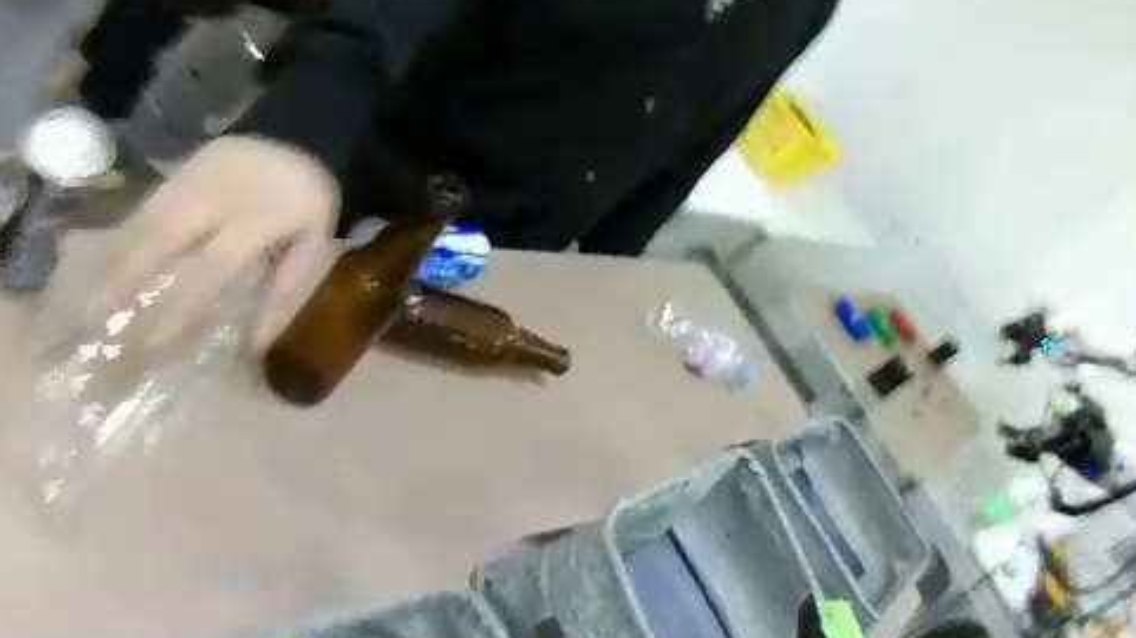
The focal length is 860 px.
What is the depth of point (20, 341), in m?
0.45
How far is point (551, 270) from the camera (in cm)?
93.2
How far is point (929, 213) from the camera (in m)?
3.12
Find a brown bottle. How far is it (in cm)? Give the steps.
Location: (362, 294)
Edges: (337, 264), (398, 312)
Size in the image = √((398 − 337)² + (312 − 264)²) = 78 px
Real size ≈ 4.9 cm
Depth = focal length × real size ÷ size in the image = 860 × 4.9 ÷ 78 = 54.0 cm
